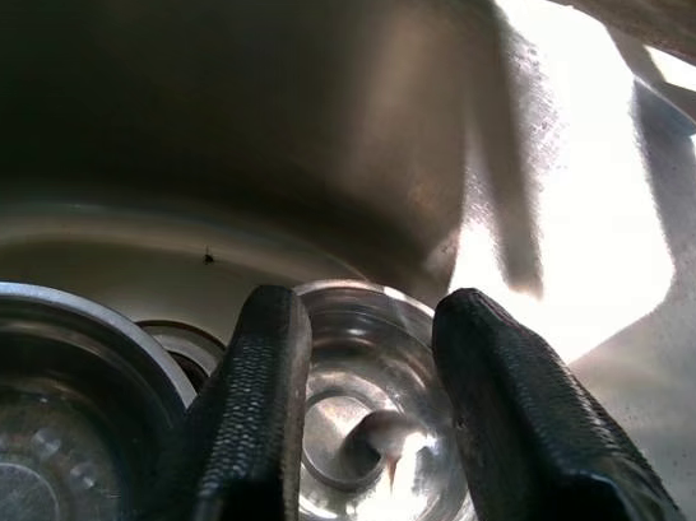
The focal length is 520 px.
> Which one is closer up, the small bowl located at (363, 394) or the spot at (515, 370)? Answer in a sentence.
Depth-wise, of the small bowl located at (363, 394) and the spot at (515, 370), the nearer is the spot at (515, 370).
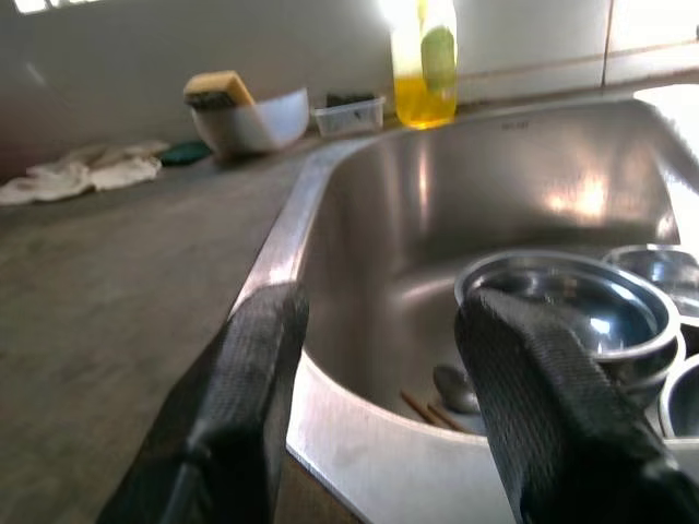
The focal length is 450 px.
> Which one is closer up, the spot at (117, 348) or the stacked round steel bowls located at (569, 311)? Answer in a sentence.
Depth-wise, of the spot at (117, 348) and the stacked round steel bowls located at (569, 311), the nearer is the spot at (117, 348).
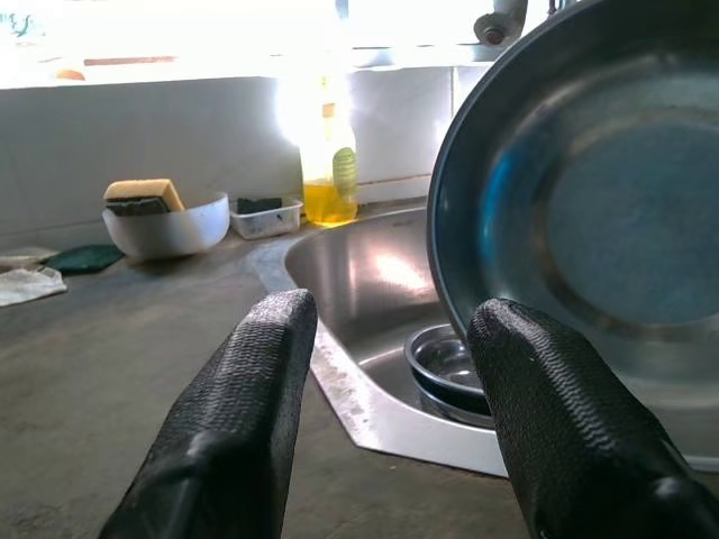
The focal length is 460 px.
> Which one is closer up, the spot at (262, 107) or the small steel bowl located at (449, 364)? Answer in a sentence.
Depth-wise, of the spot at (262, 107) and the small steel bowl located at (449, 364), the nearer is the small steel bowl located at (449, 364).
